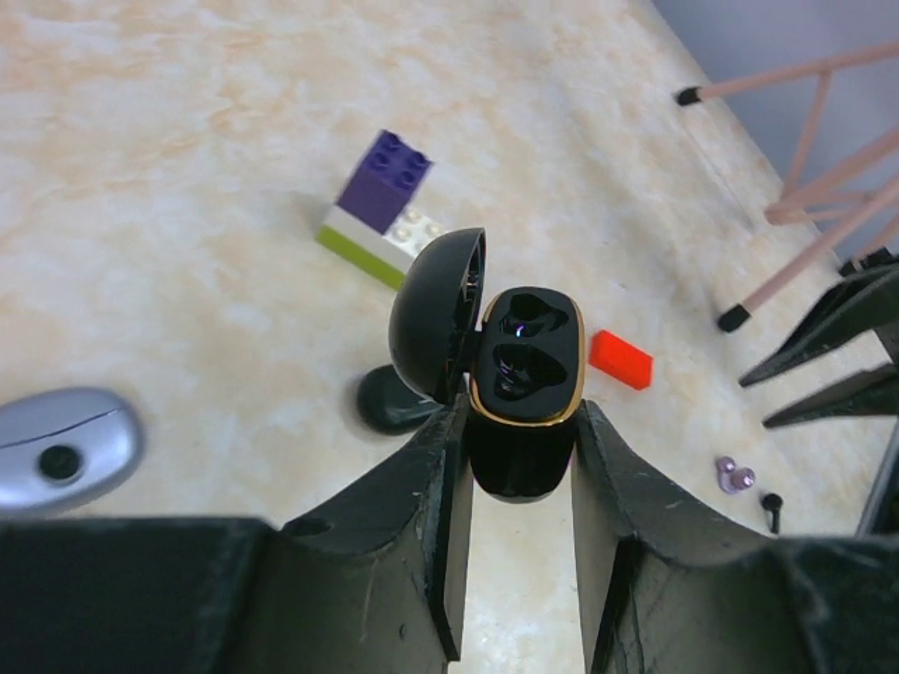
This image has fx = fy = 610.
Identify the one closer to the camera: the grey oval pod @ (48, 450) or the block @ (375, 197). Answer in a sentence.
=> The grey oval pod is nearer the lens.
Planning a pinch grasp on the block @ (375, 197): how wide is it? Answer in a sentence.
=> It measures about 31 mm.
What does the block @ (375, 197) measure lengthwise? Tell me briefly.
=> About 48 mm, I think.
